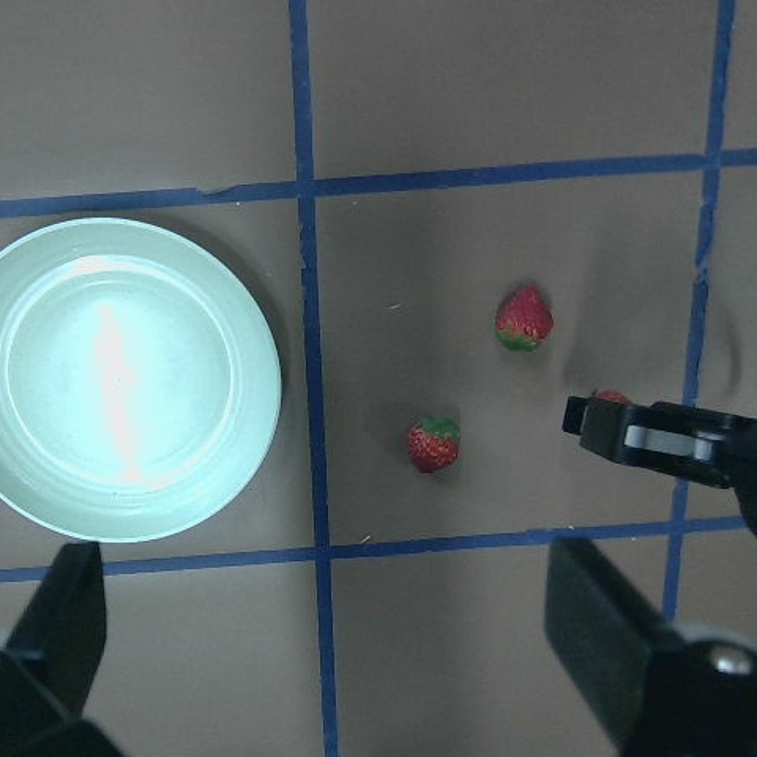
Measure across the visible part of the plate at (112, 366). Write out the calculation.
Actual size ≈ 19.5 cm
Edges: (111, 220), (111, 541)
Size in the image = 541 - 220 = 321 px
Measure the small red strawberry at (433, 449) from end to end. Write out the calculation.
Actual size ≈ 3.3 cm
Edges: (433, 418), (433, 472)
Size in the image = 472 - 418 = 54 px
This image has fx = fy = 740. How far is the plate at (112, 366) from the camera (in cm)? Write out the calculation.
Distance = focal length × actual size / size in the image = 740 × 19.5 / 321 = 45.0 cm
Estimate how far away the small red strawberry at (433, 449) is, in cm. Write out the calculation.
Distance = focal length × actual size / size in the image = 740 × 3.3 / 54 = 45.2 cm
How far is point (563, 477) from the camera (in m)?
0.48
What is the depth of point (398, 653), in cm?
51.8
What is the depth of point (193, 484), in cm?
46.3
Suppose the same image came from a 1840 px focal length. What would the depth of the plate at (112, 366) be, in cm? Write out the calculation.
Distance = focal length × actual size / size in the image = 1840 × 19.5 / 321 = 111.8 cm
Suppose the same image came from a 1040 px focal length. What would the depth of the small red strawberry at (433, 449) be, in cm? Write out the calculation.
Distance = focal length × actual size / size in the image = 1040 × 3.3 / 54 = 63.6 cm
